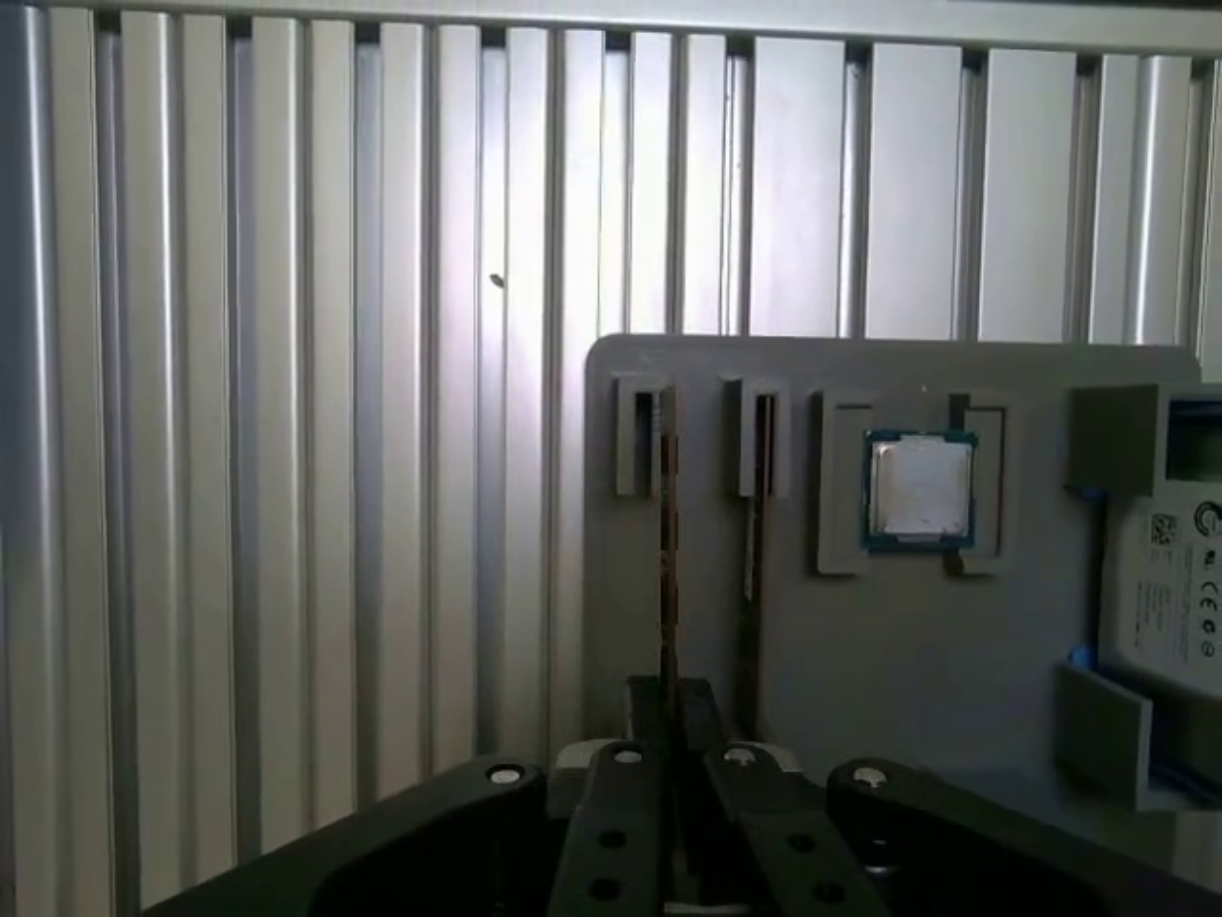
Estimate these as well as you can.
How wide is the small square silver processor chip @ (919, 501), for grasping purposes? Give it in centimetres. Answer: 3.3 centimetres
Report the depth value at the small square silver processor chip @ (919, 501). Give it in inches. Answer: 9.2 inches
